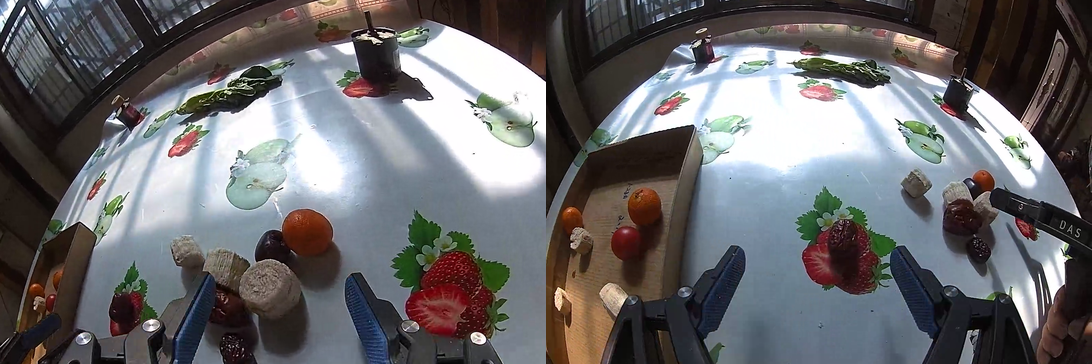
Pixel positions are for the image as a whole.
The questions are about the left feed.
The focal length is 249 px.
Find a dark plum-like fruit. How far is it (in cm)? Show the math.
Location: (271, 246)
Edge pixels: (257, 244), (289, 248)
Span in the image = sqrt((289 - 257)^2 + (248 - 244)^2) = 32 px
Physical span ≈ 2.1 cm
Depth = focal length * physical span / span in the image = 249 * 2.1 / 32 = 16.3 cm
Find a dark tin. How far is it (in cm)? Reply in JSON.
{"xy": [376, 52], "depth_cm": 23.1}
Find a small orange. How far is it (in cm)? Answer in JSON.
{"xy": [306, 231], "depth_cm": 14.9}
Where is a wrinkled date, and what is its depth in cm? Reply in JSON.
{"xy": [225, 307], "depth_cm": 13.7}
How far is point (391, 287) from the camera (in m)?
0.130
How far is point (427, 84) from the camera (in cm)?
22.7
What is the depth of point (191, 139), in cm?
33.8
